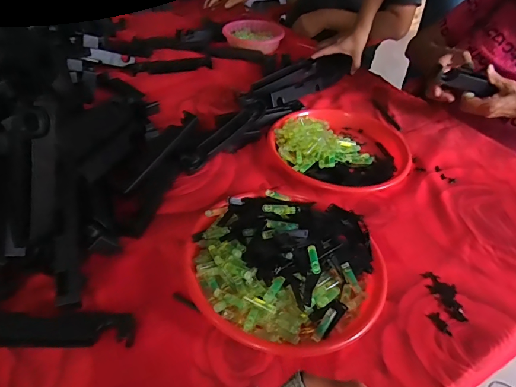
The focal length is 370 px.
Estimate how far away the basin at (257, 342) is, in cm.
47.4
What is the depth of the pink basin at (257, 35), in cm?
108.8
